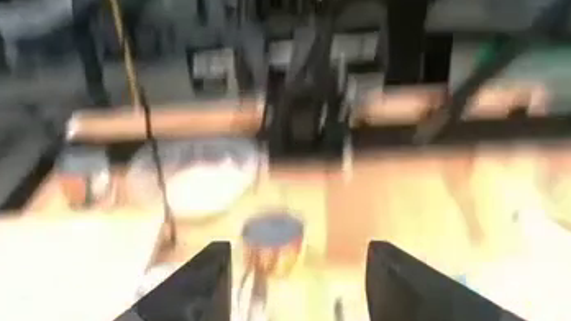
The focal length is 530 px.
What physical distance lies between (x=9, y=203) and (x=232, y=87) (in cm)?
33.1

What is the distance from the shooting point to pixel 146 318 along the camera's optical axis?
0.069 meters

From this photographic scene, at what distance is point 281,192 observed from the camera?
2.120 feet

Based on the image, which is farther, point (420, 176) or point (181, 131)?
point (181, 131)

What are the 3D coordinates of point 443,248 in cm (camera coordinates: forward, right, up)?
(53.8, 15.6, -8.7)

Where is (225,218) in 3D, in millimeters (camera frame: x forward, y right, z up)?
(610, -70, -67)

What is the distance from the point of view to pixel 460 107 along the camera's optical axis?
2.213 ft

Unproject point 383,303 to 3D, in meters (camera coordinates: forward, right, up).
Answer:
(0.095, 0.017, -0.025)

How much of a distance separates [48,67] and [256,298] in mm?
2718

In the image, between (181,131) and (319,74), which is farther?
(181,131)

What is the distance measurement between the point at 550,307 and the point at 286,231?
239 millimetres

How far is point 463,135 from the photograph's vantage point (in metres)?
0.699

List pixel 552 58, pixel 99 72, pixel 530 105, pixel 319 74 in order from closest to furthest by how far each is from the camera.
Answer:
pixel 319 74 → pixel 530 105 → pixel 552 58 → pixel 99 72

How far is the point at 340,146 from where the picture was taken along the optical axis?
0.696 m

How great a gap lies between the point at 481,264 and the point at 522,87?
428mm

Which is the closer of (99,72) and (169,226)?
(169,226)

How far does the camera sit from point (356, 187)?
0.644m

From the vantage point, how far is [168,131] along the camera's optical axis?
782 millimetres

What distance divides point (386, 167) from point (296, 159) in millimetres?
114

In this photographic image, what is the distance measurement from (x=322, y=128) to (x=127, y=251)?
0.308 m

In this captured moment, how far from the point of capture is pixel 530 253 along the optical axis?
52.2cm

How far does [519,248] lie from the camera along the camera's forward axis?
530mm

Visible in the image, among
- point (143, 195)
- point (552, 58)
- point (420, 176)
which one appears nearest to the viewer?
point (143, 195)
